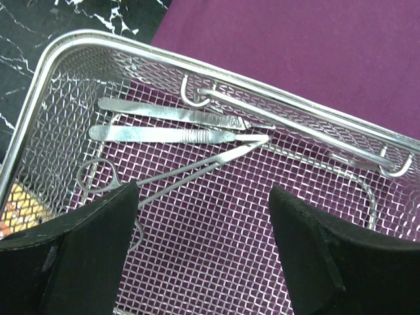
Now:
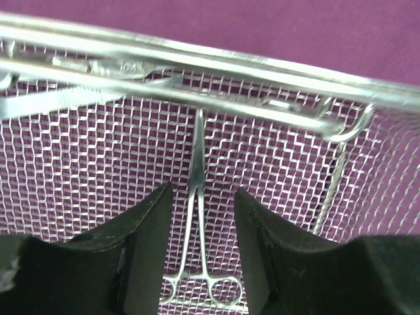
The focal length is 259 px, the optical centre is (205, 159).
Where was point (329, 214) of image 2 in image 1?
hidden
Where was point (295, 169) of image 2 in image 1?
hidden
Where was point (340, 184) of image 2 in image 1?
hidden
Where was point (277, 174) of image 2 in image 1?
hidden
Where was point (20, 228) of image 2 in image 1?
hidden
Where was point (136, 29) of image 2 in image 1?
hidden
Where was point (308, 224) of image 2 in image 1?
hidden
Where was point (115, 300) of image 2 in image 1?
on the gripper
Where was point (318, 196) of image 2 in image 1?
hidden
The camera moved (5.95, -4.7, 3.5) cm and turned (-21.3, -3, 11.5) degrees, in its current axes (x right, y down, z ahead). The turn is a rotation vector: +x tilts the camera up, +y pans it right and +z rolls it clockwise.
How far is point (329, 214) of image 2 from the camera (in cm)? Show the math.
Same point in image 1: hidden, so can't triangulate
Estimated depth ≈ 16.7 cm
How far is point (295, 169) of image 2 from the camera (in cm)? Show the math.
Same point in image 1: hidden, so can't triangulate
Estimated depth ≈ 15.3 cm
